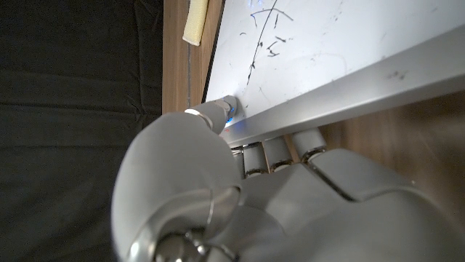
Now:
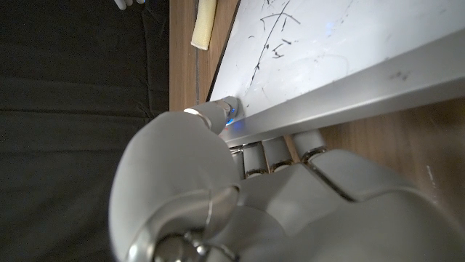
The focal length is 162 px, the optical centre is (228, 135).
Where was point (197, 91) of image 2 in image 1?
[189, 88]
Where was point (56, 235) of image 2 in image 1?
[42, 232]
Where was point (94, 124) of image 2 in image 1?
[83, 119]
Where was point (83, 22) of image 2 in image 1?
[70, 11]
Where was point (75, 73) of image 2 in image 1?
[62, 65]
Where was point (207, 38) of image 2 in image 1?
[199, 34]
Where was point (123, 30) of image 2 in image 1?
[114, 21]
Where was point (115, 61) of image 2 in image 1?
[106, 54]
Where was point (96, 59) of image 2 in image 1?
[85, 51]
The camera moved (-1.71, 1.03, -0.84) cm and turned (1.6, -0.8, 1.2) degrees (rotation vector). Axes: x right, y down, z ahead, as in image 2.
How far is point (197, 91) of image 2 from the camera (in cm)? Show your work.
Same point in image 1: (189, 88)
Lens distortion: small
Corrected for the turn = (189, 88) rotated by (-1.6, 0.8, -1.2) degrees = (191, 94)
Shift in x = 191 - 197 = -6 px, too small to triangulate
Estimated depth: about 46.1 cm
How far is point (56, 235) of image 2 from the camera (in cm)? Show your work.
Same point in image 1: (42, 232)
Lens distortion: small, but non-square pixels can throw off triangulation
Estimated depth: about 45.1 cm
